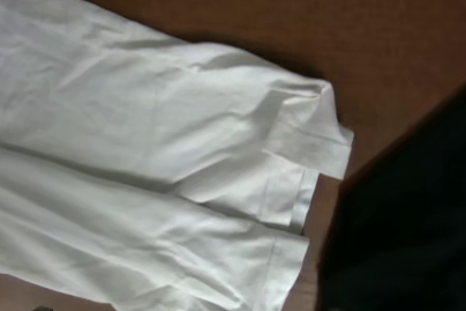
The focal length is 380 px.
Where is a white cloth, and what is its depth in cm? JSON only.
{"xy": [77, 152], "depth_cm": 32.7}
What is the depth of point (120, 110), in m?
0.313
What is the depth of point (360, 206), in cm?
28.5
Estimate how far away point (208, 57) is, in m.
0.288
